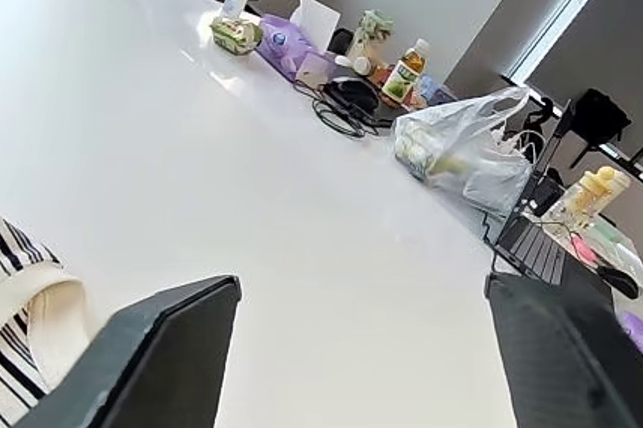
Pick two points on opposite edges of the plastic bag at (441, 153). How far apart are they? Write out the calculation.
Actual span ~ 20.7 cm
Endpoints: (395, 154), (519, 152)
Span in the image = sqrt((519 - 395)**2 + (154 - 152)**2) = 124 px
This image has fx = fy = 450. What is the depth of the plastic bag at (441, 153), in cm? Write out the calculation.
Distance = focal length * actual span / span in the image = 450 * 20.7 / 124 = 75.1 cm
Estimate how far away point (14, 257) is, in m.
0.221
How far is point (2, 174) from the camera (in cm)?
27.8
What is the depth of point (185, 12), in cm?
71.9
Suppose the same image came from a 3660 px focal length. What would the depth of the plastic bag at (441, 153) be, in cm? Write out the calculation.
Distance = focal length * actual span / span in the image = 3660 * 20.7 / 124 = 611.0 cm
